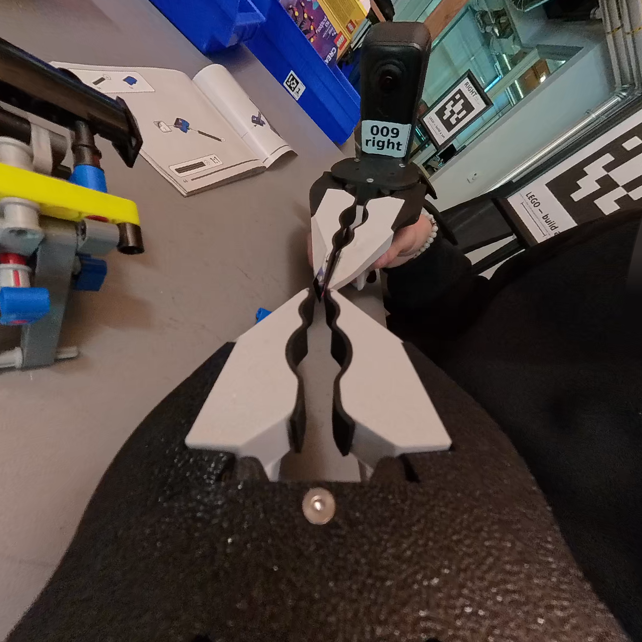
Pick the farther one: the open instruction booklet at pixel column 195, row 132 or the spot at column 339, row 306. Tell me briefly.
The open instruction booklet at pixel column 195, row 132, it's more distant.
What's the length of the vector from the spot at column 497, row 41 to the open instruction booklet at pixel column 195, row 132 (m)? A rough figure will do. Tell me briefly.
Around 6.5 m.
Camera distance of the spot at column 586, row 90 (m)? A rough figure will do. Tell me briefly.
About 2.8 m.
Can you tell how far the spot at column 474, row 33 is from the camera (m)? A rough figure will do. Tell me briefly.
The depth is 4.4 m.
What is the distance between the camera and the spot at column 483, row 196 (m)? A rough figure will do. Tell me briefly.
About 1.3 m from the camera.
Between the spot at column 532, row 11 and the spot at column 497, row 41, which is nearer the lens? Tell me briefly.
The spot at column 532, row 11, I think.
